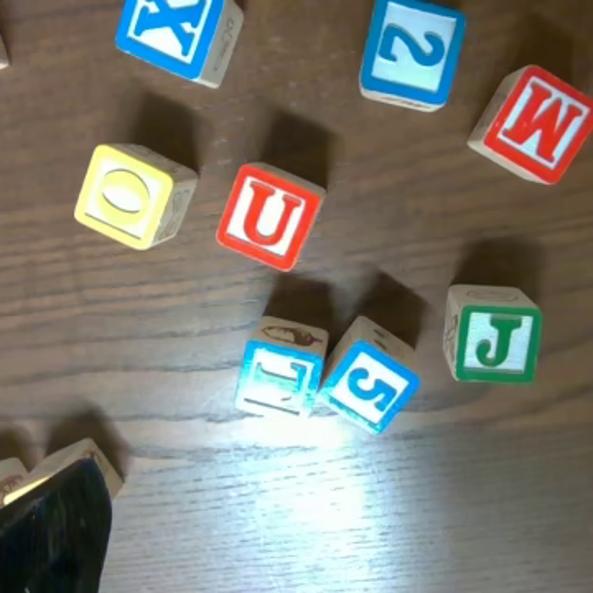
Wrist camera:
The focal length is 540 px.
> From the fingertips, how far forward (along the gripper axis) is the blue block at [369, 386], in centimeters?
roughly 10 centimeters
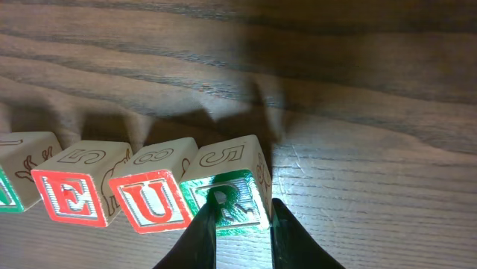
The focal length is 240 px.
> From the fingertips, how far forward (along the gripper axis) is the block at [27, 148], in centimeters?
roughly 3 centimeters
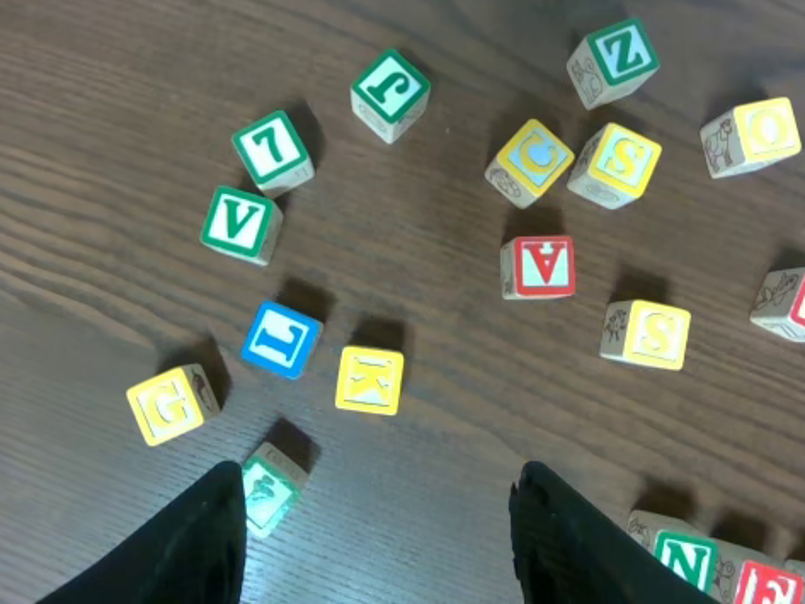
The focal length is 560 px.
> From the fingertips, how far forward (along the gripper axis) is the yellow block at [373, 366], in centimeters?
roughly 15 centimeters
